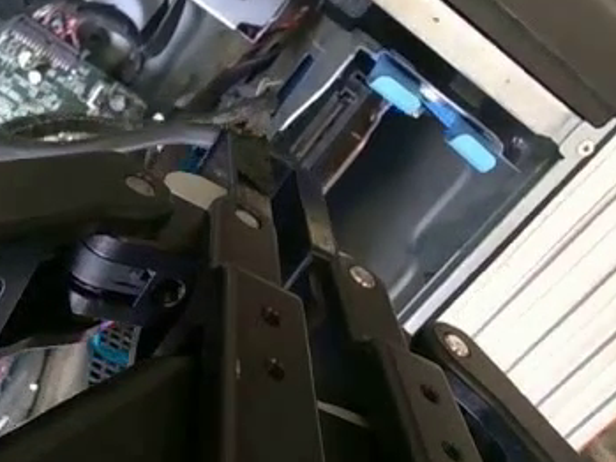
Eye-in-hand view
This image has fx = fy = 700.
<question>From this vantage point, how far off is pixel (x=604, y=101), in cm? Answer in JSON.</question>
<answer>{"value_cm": 20.2}</answer>
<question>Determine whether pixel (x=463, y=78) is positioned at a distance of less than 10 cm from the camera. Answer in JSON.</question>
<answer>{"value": false}</answer>
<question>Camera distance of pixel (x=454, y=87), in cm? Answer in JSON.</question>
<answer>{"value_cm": 20.3}</answer>
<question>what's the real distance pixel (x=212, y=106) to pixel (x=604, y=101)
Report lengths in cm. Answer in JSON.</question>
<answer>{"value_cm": 13.1}</answer>
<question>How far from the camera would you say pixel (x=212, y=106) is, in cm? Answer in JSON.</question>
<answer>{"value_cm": 25.8}</answer>
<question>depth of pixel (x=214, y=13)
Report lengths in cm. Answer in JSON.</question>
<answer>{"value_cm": 24.3}</answer>
